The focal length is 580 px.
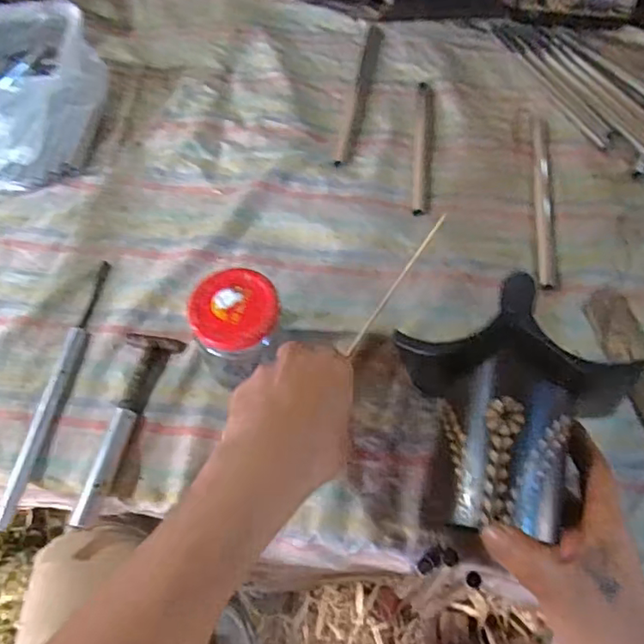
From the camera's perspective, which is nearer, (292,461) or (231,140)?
(292,461)

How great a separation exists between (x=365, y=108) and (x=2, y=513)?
0.508 metres

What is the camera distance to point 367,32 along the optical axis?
0.688 meters

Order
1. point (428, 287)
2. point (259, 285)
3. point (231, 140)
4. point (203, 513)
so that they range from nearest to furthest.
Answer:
point (203, 513) < point (259, 285) < point (428, 287) < point (231, 140)

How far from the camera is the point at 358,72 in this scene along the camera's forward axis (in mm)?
653

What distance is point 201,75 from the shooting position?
25.78 inches

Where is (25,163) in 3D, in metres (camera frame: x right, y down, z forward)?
(-0.287, -0.153, 0.557)

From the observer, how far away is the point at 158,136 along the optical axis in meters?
0.608

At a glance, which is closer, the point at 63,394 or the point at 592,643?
the point at 592,643

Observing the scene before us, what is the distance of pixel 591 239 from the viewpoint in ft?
1.707

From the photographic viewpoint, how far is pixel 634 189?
0.546 metres

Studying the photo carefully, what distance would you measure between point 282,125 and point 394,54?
168 mm

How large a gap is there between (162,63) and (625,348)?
1.882 ft

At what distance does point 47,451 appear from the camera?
0.446 meters

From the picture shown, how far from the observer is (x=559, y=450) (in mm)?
349

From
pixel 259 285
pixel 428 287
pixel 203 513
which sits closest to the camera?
pixel 203 513

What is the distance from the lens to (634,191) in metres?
0.546

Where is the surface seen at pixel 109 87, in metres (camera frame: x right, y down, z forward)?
(-0.235, -0.260, 0.637)

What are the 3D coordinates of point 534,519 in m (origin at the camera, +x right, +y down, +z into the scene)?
(0.127, 0.119, 0.345)

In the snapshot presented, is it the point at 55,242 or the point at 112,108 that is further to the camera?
the point at 112,108

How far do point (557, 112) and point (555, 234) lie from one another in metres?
0.159

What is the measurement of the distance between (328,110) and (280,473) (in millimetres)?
437

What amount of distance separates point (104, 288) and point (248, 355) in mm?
179
